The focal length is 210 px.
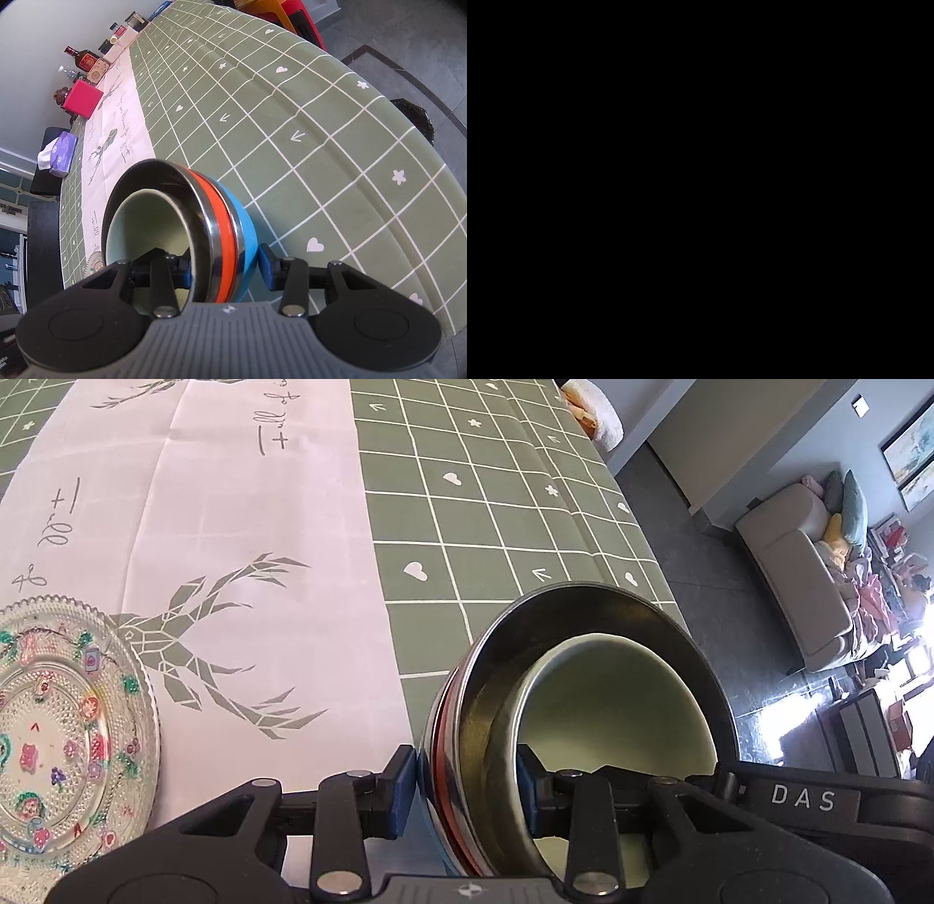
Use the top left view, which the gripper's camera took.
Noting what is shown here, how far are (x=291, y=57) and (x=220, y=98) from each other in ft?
0.381

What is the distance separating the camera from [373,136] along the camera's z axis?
0.166 m

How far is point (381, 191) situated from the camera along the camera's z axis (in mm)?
154

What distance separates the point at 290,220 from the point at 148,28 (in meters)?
0.954

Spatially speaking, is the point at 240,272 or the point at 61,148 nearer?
the point at 240,272

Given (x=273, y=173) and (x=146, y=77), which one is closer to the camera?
(x=273, y=173)

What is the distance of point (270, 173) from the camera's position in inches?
8.58

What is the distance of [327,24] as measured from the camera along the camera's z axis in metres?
1.036

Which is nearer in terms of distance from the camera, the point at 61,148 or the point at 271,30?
the point at 271,30

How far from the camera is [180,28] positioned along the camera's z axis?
0.458 m

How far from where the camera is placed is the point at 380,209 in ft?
0.497

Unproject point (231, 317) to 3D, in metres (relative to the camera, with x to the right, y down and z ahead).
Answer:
(0.001, 0.034, 0.054)

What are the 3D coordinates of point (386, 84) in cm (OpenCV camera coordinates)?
(81.2, -57.9, 80.1)

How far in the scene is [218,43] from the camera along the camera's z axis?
33.0 centimetres

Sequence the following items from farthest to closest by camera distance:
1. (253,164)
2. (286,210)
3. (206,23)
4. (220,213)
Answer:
(206,23), (253,164), (286,210), (220,213)

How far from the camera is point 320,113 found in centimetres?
20.1

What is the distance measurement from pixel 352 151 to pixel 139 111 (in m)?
0.418

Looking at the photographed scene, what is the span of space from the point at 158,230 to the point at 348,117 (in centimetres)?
20.1

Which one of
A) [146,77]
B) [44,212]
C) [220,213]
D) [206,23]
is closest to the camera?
[220,213]

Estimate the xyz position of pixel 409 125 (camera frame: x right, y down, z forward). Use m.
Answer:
(0.170, -0.067, 0.147)

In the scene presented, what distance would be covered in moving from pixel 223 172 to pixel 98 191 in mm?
340

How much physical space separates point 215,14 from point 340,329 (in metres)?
0.571

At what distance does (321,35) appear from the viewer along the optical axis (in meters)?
1.075
